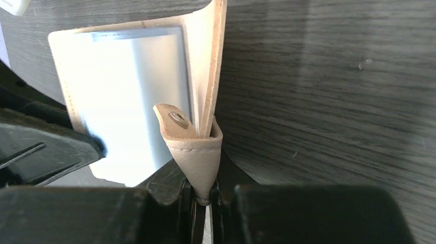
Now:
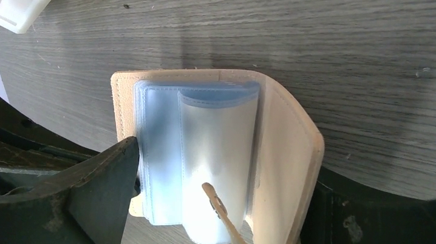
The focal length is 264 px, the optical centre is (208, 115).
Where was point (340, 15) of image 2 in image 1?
[289, 0]
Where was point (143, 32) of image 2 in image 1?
[120, 18]
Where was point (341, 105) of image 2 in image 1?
[289, 98]
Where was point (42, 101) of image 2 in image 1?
[39, 85]
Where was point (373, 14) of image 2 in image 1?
[319, 0]
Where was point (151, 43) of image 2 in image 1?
hidden
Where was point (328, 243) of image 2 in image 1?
on the gripper
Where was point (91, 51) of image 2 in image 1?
hidden
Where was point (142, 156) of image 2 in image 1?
moved
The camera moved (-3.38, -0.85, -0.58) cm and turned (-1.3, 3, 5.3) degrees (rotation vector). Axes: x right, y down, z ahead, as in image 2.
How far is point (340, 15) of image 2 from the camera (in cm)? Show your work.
In image 1: (289, 0)
Lens distortion: small
With the camera's turn undone = (289, 0) rotated by (1.3, -3, -5.3) degrees = (264, -12)
Disparity in x = 264 - 340 = -76 px
Pixels from centre = 264 - 208 = 56 px
Depth = (focal length · move right - pixels from centre · move ahead) / disparity = (264 · (-3.38) - 56 · (-0.58)) / (-76) = (-892.32 - (-32.48)) / (-76) = -859.84 / (-76) = 11.3 cm
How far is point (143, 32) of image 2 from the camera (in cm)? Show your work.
In image 1: (120, 18)
Lens distortion: small
With the camera's turn undone = (120, 18) rotated by (1.3, -3, -5.3) degrees = (94, 19)
Disparity in x = 94 - 143 = -49 px
Pixels from centre = 94 - 208 = -114 px
Depth = (focal length · move right - pixels from centre · move ahead) / disparity = (264 · (-3.38) - (-114) · (-0.58)) / (-49) = (-892.32 - 66.12) / (-49) = -958.44 / (-49) = 19.6 cm
